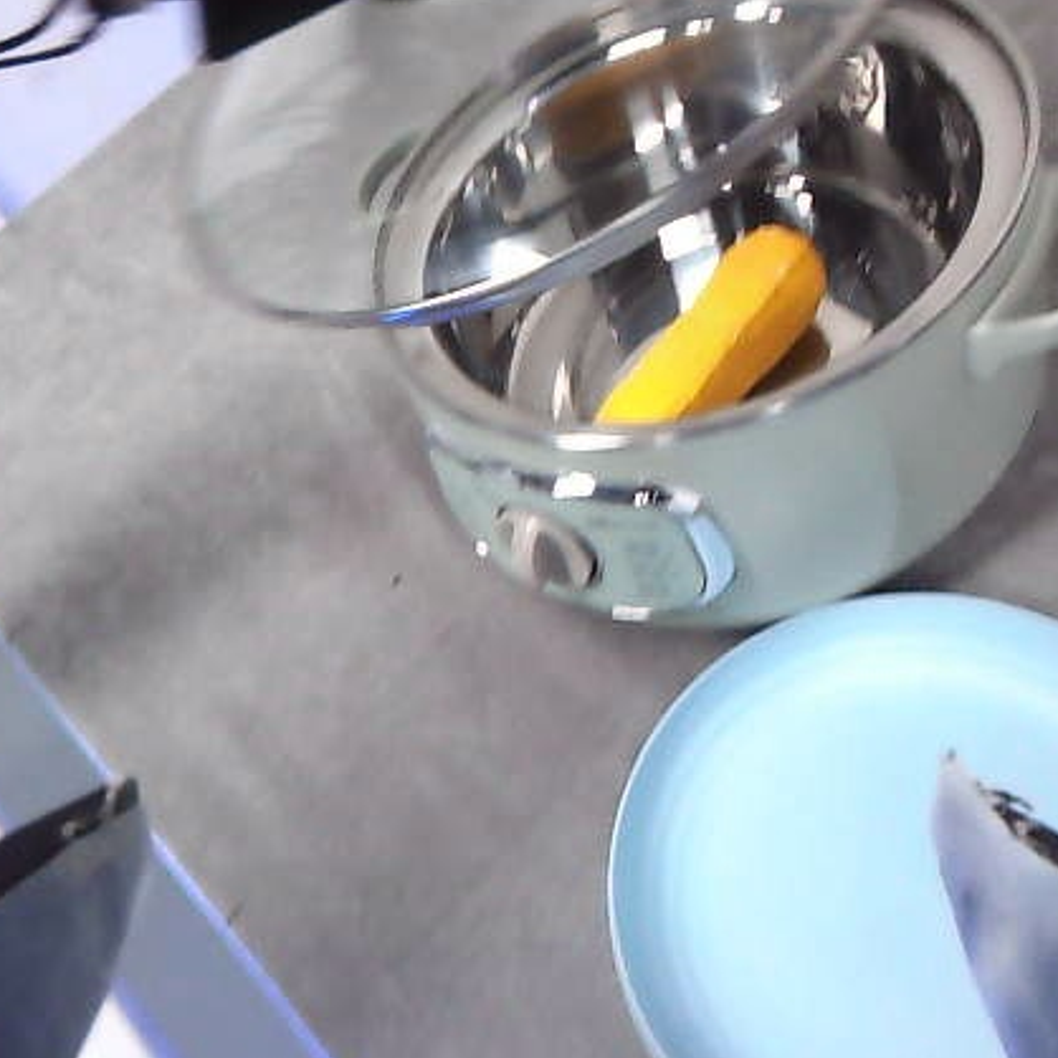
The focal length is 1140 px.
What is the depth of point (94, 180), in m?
0.803
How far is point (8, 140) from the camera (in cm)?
139.3
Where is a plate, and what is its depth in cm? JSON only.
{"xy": [798, 990], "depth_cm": 38.0}
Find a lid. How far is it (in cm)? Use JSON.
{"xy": [517, 125], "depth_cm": 47.2}
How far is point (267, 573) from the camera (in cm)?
55.8
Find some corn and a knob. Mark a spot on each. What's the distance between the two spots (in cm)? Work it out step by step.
Corn: pixel (760, 299), depth ≈ 42.7 cm
Knob: pixel (545, 553), depth ≈ 39.9 cm
Gap across the image ≈ 12.5 cm
Depth gap = 42.7 - 39.9 = 2.8 cm
Distance = √(gap across the image² + depth gap²) = √(12.5² + 2.8²) = 12.8 cm
